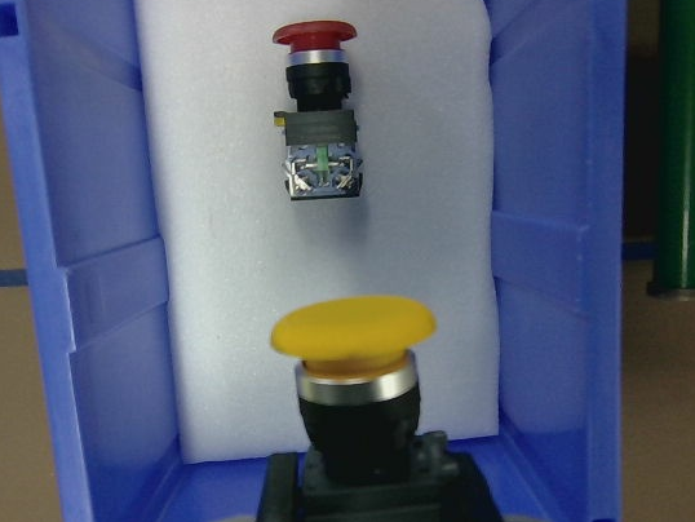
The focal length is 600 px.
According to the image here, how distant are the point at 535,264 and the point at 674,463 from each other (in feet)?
0.658

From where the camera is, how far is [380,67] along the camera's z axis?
0.978 feet

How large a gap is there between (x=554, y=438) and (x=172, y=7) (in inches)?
10.37

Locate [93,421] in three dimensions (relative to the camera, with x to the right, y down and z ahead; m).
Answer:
(-0.094, 0.060, 0.219)

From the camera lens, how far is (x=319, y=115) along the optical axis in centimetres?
27.1

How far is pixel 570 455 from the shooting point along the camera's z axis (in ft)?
0.750

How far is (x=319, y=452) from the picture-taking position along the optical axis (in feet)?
0.466

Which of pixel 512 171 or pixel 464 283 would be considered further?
pixel 464 283

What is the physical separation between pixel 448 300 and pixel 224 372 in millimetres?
124

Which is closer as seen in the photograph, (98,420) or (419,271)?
(98,420)

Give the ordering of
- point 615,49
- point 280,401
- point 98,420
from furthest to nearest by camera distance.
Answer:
point 280,401 > point 98,420 > point 615,49

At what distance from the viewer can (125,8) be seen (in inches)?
11.16

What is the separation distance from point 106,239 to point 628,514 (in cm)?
33.6

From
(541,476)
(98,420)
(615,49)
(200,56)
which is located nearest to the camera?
(615,49)

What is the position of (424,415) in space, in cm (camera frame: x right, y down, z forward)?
(4.1, 8.3, 32.0)

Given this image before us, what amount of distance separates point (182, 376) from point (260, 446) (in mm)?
56

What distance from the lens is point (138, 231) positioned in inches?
10.98

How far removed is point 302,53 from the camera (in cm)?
26.7

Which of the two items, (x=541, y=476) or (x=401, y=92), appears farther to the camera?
(x=401, y=92)

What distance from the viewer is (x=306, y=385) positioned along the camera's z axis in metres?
0.137

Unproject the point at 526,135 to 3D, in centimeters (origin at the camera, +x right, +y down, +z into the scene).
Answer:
(7.5, -5.3, 25.6)

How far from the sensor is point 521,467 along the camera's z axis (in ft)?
0.943

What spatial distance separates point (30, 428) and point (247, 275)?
6.59 inches
